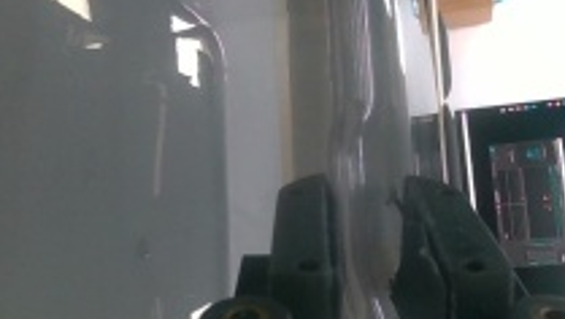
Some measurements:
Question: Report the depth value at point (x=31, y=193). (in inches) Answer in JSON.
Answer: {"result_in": 6.7}

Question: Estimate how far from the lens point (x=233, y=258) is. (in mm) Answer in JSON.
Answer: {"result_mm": 297}

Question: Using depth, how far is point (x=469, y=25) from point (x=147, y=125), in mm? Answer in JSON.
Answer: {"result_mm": 3869}

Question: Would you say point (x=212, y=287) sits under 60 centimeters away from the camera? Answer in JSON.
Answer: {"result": true}

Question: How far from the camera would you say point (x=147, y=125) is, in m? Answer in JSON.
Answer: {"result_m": 0.234}

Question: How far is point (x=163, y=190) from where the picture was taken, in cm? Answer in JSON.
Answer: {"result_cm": 24.1}

